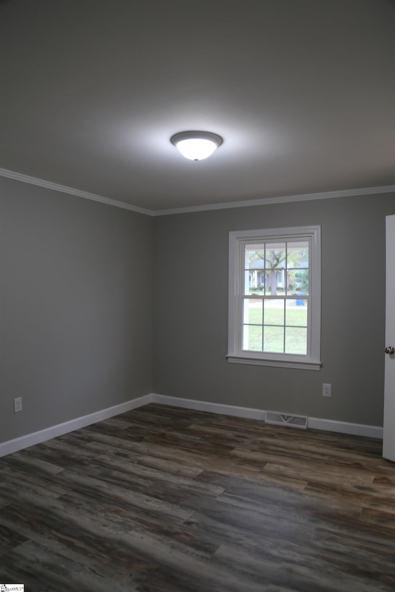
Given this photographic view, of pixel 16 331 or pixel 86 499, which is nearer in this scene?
pixel 86 499

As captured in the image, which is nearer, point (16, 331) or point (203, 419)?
point (16, 331)

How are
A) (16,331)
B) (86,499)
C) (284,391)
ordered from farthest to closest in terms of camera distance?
(284,391), (16,331), (86,499)

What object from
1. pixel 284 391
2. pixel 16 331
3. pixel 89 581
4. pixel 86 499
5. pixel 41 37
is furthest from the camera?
pixel 284 391

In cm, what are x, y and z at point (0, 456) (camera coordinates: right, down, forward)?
(-166, 135, 357)

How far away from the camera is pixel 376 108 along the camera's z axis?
90.7 inches

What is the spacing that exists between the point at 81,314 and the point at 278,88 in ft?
10.0

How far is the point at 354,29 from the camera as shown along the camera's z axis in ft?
5.31

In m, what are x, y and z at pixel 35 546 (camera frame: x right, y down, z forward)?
(-0.89, 1.38, 2.33)

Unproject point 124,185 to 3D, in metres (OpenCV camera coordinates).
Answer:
(-0.69, -1.06, 4.05)

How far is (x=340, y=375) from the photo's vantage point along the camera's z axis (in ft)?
14.1

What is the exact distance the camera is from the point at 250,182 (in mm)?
3932

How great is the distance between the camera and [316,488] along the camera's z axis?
309cm

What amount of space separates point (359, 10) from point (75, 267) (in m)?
3.43

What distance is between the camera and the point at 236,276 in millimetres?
4879

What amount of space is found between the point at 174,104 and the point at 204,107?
164 millimetres

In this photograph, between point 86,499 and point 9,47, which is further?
point 86,499

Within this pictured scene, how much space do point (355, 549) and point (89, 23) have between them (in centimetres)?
283

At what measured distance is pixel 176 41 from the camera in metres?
1.69

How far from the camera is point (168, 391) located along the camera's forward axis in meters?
5.31

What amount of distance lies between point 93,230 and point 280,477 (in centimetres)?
301

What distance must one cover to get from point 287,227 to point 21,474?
340cm

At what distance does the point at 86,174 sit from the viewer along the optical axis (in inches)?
144
